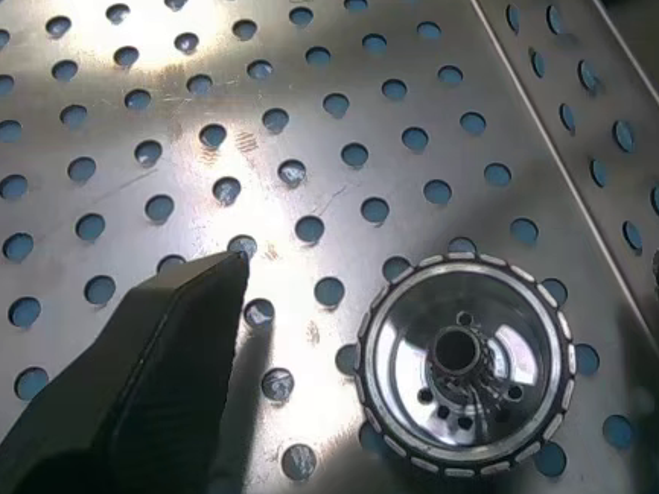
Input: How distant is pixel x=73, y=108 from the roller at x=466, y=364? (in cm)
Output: 10.9
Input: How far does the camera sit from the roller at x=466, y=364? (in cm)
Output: 9.3
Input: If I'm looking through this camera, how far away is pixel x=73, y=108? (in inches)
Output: 5.7
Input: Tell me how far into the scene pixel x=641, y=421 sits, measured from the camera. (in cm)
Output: 10.9
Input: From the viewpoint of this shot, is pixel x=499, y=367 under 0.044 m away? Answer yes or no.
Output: No.
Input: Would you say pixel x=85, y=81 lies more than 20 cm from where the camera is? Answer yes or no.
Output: No.
